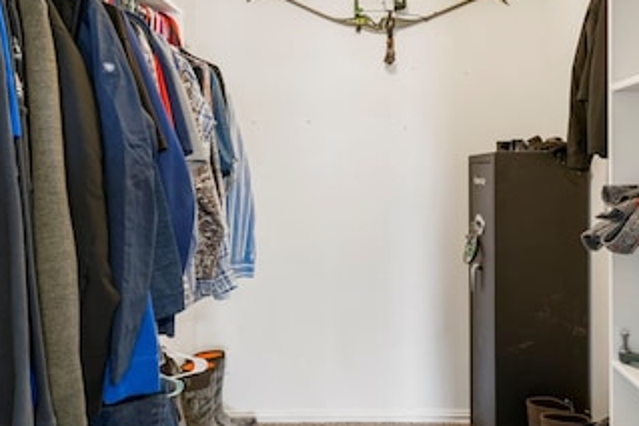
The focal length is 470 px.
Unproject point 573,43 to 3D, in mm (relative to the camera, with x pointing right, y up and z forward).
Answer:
(1144, 762, 1889)

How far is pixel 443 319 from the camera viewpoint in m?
2.46

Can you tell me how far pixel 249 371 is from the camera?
8.64ft

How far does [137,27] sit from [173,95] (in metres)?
0.20

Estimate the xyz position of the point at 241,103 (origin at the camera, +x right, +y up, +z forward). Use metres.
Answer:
(-0.38, 0.59, 2.53)

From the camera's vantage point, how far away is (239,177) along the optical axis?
1.98m

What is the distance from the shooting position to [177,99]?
1.29m

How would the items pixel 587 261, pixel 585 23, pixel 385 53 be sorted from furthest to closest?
pixel 385 53, pixel 587 261, pixel 585 23

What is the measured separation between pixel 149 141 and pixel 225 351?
1.83m

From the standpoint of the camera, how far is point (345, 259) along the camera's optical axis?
8.28 ft

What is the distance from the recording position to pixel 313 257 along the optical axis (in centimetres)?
255

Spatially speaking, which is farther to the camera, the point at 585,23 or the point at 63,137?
the point at 585,23

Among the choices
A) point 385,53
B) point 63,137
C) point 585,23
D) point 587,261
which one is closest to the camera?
point 63,137

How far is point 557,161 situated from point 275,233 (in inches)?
57.6

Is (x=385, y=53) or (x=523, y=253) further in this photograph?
(x=385, y=53)

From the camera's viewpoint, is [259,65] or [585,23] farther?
[259,65]

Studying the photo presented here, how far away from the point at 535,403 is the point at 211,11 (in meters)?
2.41

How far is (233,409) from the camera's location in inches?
105

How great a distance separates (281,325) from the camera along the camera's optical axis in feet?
8.54

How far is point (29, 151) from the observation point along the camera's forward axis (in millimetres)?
880

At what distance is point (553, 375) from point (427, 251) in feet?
2.79

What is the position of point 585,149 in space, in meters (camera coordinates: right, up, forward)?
(0.96, 0.23, 1.54)

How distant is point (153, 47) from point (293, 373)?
1.84 meters
